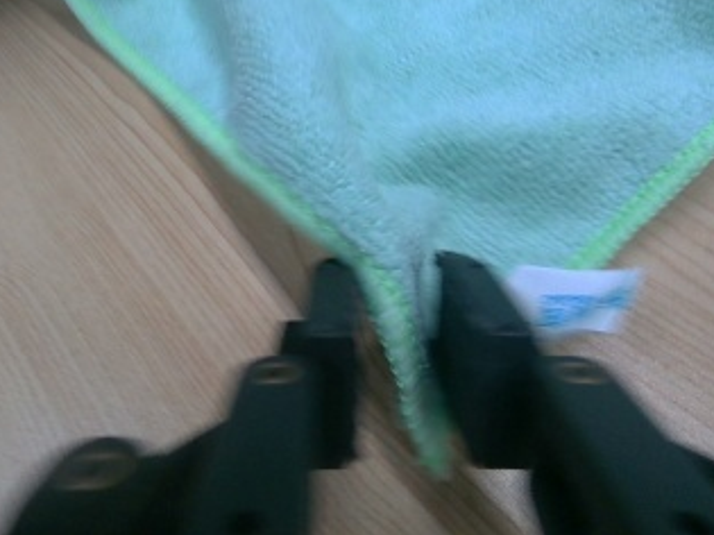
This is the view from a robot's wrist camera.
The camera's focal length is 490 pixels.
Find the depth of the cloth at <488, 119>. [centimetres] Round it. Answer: Looks like 12 centimetres.
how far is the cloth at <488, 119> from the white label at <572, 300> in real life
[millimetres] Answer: They're about 51 millimetres apart.
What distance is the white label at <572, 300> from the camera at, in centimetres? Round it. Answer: That's 9 centimetres.
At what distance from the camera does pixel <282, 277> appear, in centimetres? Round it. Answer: Around 13 centimetres.
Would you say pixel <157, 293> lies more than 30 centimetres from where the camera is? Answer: no
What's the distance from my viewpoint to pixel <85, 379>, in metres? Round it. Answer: It's 0.12 metres away.
